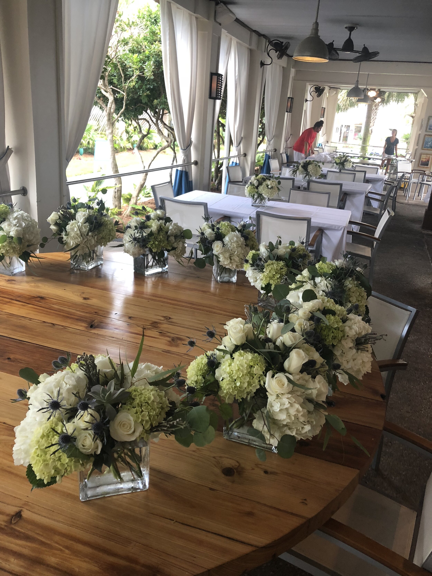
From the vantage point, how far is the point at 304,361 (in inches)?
37.8

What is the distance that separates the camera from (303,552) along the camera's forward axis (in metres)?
1.23

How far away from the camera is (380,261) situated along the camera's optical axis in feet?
18.9

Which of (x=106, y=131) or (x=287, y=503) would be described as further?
(x=106, y=131)

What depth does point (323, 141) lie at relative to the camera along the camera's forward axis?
1780 centimetres

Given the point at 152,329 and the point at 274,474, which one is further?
the point at 152,329

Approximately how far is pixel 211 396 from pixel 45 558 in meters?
0.60

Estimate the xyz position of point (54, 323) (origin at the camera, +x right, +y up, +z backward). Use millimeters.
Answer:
(-612, -135, -1677)

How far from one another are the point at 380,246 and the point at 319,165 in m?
1.50

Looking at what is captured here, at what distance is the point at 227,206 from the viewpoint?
14.7 feet

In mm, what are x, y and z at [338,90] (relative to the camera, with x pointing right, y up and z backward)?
(4877, 7820, -17578)

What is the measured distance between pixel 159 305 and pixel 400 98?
70.0 feet

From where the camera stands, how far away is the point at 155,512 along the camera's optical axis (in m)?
0.92

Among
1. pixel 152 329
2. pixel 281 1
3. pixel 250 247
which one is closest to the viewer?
pixel 152 329

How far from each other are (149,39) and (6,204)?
6065mm

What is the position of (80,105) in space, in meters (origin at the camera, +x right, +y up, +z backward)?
(-1.15, 1.55, -3.78)

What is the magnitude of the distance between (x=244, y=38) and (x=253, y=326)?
775 centimetres

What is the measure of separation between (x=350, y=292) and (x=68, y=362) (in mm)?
941

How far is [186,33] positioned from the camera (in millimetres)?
5613

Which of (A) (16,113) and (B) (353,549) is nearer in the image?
(B) (353,549)

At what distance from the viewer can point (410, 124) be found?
2014 cm

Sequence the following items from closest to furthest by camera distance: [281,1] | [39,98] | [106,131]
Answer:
[39,98]
[281,1]
[106,131]

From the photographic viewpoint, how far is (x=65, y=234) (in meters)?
2.06
